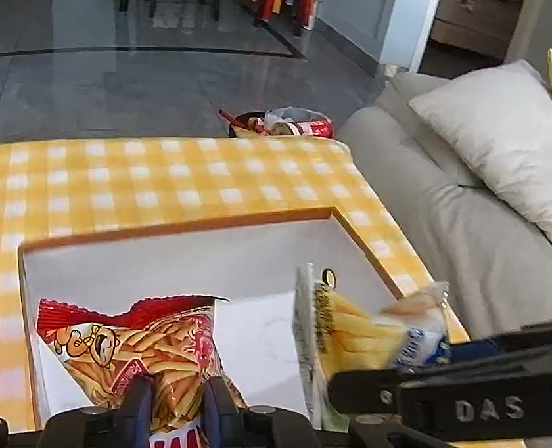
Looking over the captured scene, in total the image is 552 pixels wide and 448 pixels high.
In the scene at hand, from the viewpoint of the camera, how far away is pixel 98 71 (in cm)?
192.8

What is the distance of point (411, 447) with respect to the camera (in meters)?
0.089

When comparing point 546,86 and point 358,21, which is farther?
point 358,21

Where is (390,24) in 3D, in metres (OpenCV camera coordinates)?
(0.614, -1.013, 2.322)

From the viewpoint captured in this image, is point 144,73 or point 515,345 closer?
point 515,345

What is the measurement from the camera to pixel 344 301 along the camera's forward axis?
216mm

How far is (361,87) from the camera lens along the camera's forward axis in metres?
2.375

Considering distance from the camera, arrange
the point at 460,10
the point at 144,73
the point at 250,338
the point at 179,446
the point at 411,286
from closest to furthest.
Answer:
the point at 179,446 → the point at 250,338 → the point at 411,286 → the point at 144,73 → the point at 460,10

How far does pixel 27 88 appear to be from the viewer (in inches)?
67.37

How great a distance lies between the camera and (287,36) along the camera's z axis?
109.44 inches

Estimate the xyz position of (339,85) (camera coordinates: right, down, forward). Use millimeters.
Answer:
(325, -678, 2332)

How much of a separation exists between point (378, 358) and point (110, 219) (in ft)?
1.457

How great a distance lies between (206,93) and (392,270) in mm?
1499

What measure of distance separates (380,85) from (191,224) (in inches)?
89.16

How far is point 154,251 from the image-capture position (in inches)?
16.29

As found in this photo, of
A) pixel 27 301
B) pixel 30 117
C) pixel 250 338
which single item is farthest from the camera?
pixel 30 117

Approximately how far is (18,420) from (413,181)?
776 mm

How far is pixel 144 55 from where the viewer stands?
2145 mm

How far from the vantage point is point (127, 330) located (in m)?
0.155

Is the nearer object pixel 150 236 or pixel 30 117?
pixel 150 236

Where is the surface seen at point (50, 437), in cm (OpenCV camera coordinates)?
(-4.2, 4.1, 8.1)

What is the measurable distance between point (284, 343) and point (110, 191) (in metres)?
0.305

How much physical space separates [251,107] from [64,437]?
74.36 inches
